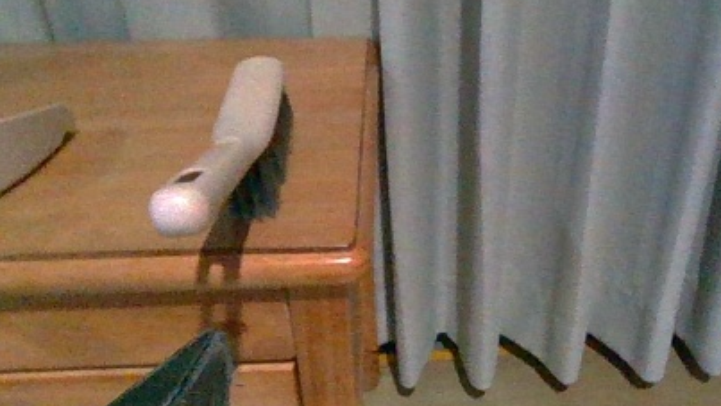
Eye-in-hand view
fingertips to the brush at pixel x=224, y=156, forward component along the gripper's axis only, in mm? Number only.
286

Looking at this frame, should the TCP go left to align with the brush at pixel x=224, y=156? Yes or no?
yes

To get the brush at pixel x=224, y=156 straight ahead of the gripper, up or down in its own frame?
down

